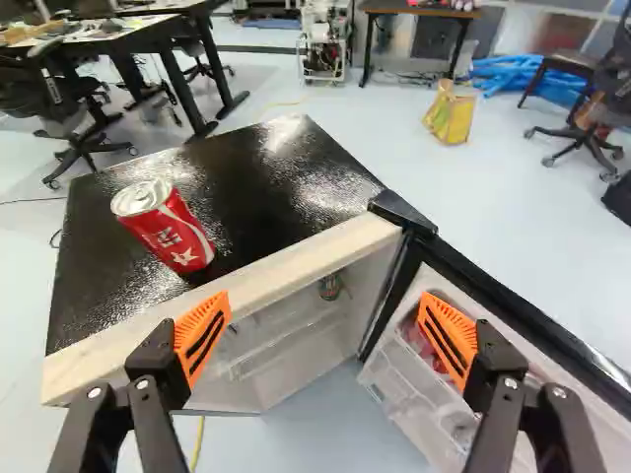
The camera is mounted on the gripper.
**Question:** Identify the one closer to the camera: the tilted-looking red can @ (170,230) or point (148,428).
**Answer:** That's point (148,428).

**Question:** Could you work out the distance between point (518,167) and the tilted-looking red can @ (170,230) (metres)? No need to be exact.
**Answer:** Around 2.22 metres, point to point.

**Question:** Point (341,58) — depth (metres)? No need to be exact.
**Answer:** Its depth is about 2.42 metres.

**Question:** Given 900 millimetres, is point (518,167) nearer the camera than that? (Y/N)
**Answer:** N

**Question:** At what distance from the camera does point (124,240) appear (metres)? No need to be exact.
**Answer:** Estimated at 0.33 metres.

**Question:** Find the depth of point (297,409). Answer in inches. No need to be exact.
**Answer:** It's about 34 inches away.

